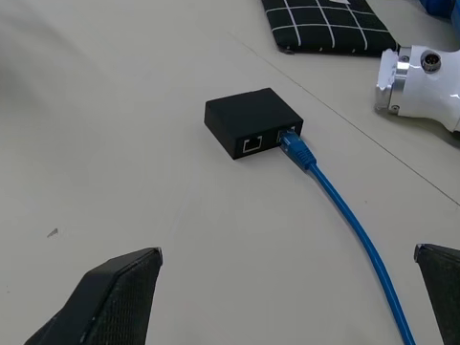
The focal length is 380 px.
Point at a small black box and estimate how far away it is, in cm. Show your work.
Pixel: (247, 121)
Edges: (212, 132), (291, 108)
Apparent size = sqrt((291 - 212)^2 + (132 - 108)^2) = 83 px
Real size: about 6.0 cm
Distance = focal length * real size / apparent size = 380 * 6.0 / 83 = 27.5 cm
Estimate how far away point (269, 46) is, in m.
0.366
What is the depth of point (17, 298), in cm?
17.0
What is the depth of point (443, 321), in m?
0.089
